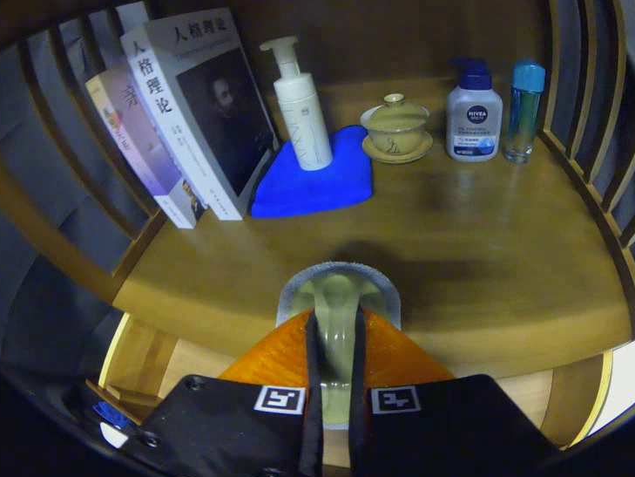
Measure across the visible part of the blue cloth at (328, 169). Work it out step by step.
True size ≈ 12.9 cm
Edges: (260, 182), (370, 162)
Size in the image = √((370 - 260)² + (182 - 162)²) = 112 px
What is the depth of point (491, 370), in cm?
14.1
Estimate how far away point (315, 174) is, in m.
0.32
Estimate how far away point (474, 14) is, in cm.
24.9
